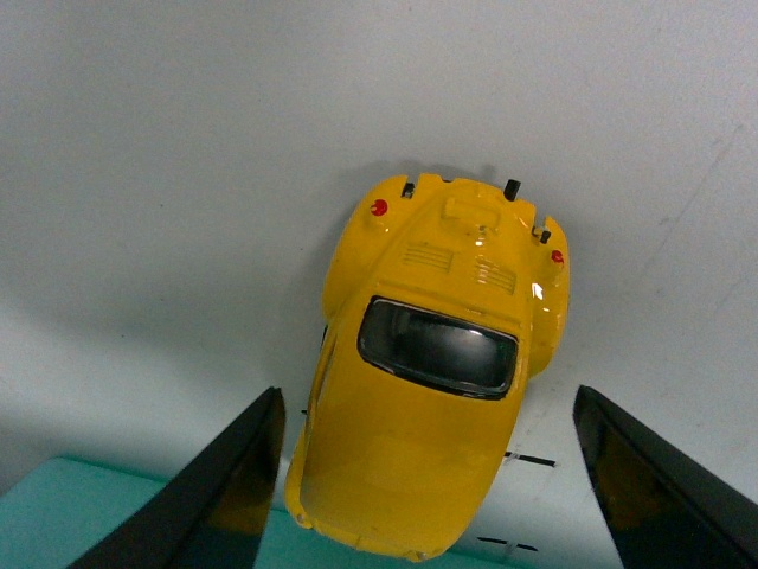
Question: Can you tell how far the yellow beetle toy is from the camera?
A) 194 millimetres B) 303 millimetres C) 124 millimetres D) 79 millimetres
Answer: D

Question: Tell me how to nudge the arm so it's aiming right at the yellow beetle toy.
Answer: 0 millimetres to the right and 17 millimetres up

